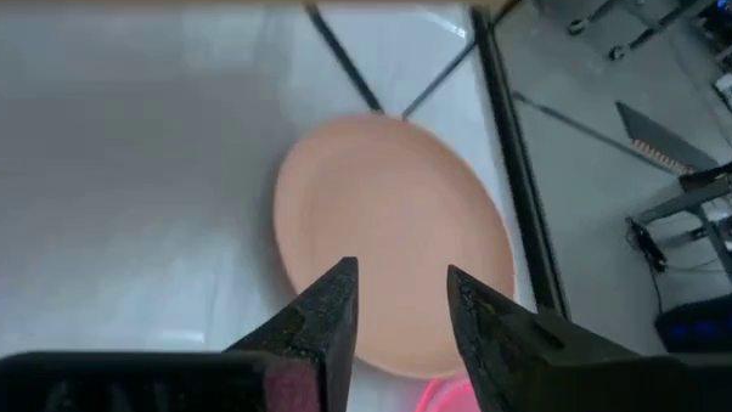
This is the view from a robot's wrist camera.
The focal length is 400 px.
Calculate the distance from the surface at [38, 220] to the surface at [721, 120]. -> 204.2 in.
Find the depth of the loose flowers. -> The camera can't see the loose flowers from here.
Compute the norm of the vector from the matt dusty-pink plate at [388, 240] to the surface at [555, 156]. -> 81.3 in.
